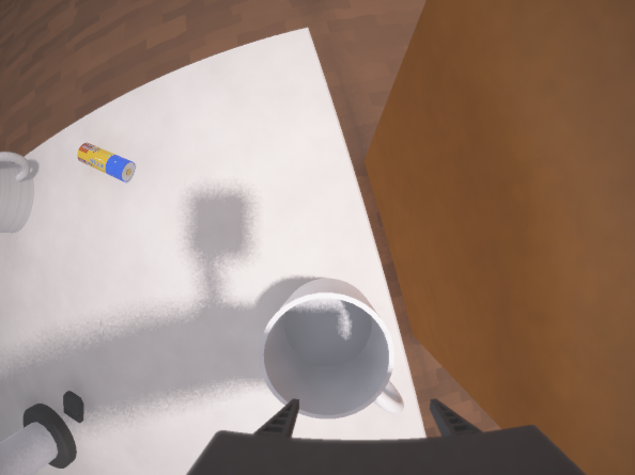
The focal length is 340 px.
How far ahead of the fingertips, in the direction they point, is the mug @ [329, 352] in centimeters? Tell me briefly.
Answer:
Roughly 13.4 cm.
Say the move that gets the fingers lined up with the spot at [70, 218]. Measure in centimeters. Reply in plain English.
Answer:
30.3 cm left and 10.8 cm up to line up with the spot at [70, 218].
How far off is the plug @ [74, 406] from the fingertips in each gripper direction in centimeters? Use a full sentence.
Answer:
The fingertips need to go 31.4 cm left, 10.1 cm down and 11.2 cm forward.
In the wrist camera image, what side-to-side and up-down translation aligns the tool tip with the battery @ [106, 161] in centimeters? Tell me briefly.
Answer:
Shift it 23.6 cm left and 15.8 cm up.
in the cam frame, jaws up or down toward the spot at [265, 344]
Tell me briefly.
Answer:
Shift up.
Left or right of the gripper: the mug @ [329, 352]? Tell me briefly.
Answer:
Left, I think.
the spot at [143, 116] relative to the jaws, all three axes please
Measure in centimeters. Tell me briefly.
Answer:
Go 21.1 cm left, 20.7 cm up and 13.0 cm forward.
